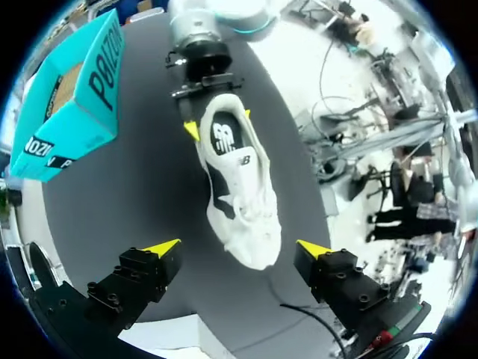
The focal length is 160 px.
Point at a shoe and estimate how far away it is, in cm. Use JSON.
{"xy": [241, 212], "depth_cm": 21.4}
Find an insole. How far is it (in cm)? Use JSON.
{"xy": [226, 134], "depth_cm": 25.3}
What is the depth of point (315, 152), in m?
1.094
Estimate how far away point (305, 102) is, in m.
1.368
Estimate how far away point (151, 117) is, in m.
0.263
